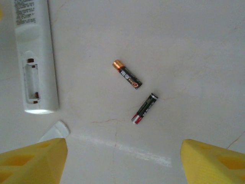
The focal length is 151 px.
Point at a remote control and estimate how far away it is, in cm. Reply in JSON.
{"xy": [36, 57], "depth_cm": 19.8}
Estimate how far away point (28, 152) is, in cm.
7.1
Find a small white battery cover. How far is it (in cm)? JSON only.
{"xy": [55, 132], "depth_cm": 22.2}
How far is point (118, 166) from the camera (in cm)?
20.3
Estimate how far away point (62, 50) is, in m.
0.208
